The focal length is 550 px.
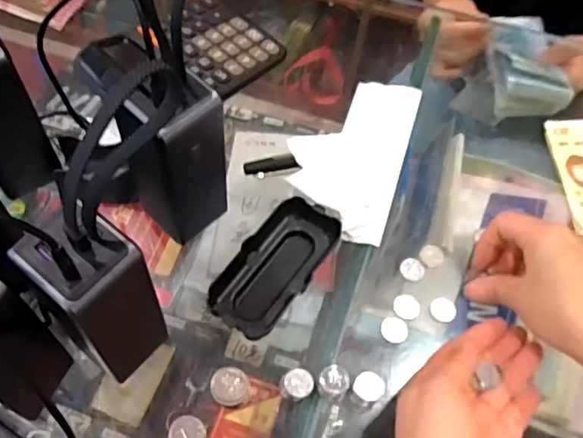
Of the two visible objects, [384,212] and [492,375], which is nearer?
[492,375]

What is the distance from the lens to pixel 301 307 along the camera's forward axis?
0.595 meters

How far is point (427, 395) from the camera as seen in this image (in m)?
0.314

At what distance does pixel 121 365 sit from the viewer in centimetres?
34.2

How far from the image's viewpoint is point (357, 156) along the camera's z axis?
47.2 cm

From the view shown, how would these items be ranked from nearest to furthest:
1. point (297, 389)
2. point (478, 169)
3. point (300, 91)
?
point (297, 389)
point (478, 169)
point (300, 91)

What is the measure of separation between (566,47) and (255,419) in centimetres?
54.7

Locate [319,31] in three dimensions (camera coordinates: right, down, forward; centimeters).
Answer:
(7.1, -50.3, 155.6)

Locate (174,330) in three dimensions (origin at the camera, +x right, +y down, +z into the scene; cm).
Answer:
(-12.5, 11.8, 57.1)

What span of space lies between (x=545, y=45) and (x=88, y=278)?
2.075ft

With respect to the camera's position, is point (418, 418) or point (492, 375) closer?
point (418, 418)

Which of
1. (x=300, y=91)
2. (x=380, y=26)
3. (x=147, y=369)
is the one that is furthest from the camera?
(x=300, y=91)

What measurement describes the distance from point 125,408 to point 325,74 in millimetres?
1272

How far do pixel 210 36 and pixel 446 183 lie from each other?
272 mm

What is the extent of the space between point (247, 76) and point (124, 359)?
273 mm

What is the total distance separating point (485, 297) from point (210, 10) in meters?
0.362

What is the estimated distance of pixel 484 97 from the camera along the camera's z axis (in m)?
0.724

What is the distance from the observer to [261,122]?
73.8 centimetres

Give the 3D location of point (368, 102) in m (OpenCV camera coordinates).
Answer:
(0.066, -0.101, 0.507)

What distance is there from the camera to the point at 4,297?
26.1 centimetres

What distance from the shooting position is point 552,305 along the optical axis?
338mm

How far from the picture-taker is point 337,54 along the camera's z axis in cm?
158.5

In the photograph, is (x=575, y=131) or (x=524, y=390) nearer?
(x=524, y=390)
